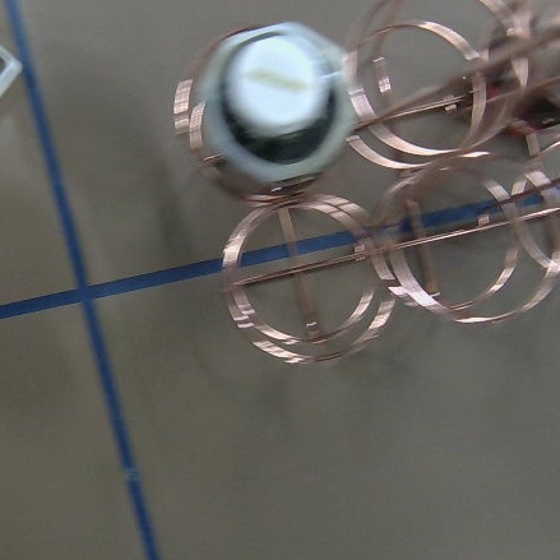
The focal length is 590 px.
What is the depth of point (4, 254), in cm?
42.6
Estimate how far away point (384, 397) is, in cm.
41.9
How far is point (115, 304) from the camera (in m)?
0.425
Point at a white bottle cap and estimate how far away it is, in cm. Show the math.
Pixel: (277, 84)
Opposite edges: (229, 100), (324, 71)
Size in pixels = sqrt((324 - 229)^2 + (100 - 71)^2) = 99 px
Real size: about 3.5 cm
Depth = focal length * real size / size in pixels = 590 * 3.5 / 99 = 20.9 cm
